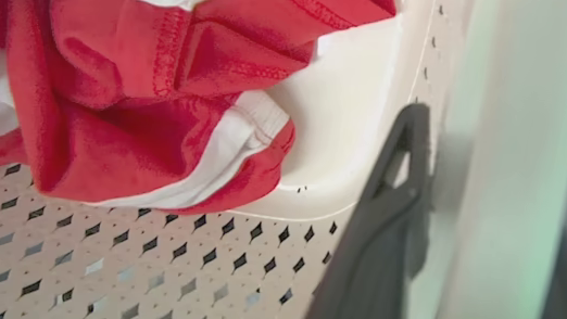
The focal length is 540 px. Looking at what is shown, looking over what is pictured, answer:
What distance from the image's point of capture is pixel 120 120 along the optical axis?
0.708 ft

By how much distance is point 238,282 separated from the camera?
9.79 inches

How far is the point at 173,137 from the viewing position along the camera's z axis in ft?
0.706

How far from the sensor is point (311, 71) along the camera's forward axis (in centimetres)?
23.9

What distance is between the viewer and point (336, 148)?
25.4 cm

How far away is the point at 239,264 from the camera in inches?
10.06

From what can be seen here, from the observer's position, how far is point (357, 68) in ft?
0.778

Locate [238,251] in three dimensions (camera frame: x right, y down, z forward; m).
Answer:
(-0.018, 0.039, 0.257)

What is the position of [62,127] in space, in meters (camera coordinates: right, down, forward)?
(-0.071, -0.012, 0.207)

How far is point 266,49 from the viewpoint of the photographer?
20.9 centimetres

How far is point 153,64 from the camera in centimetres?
19.2

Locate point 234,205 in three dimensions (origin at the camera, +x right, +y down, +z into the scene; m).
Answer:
(-0.019, 0.018, 0.237)
